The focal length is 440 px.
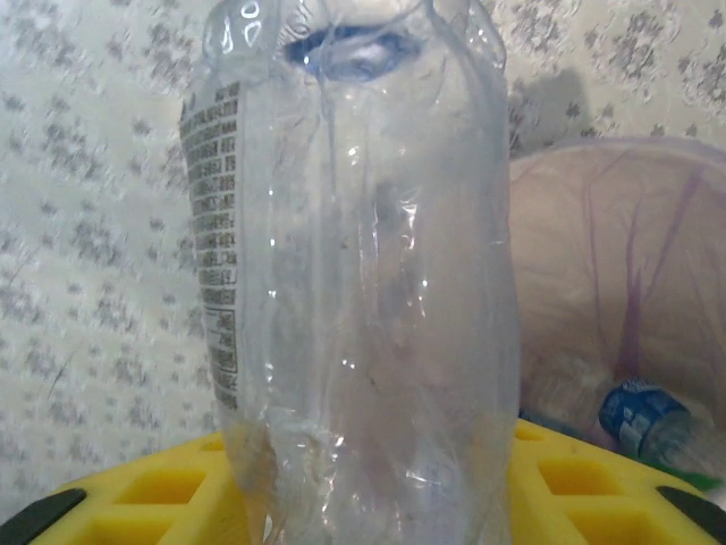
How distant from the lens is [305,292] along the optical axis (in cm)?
6.6

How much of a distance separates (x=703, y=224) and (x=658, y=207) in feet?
0.11

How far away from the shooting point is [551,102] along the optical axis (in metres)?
0.36

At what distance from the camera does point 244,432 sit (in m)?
0.07

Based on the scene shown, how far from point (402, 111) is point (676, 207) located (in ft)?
0.89

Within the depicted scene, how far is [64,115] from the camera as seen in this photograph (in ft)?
1.08

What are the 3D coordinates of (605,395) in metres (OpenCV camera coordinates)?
(0.227, 0.116, 0.414)

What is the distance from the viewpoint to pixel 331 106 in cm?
6.5

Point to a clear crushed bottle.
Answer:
(363,284)

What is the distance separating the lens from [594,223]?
1.085 ft

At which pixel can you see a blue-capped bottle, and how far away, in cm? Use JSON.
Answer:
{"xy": [649, 422], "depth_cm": 37.5}

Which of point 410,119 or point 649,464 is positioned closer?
point 410,119

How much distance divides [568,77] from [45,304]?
1.702ft

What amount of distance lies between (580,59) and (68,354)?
0.57 meters

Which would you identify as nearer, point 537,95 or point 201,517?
point 201,517

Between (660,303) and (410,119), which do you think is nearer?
(410,119)

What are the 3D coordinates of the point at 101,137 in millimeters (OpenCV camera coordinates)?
(-206, -106, 343)

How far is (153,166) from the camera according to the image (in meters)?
0.36

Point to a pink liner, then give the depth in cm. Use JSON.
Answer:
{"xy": [635, 273], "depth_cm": 34.4}

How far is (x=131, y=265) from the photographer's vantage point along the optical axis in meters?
0.41
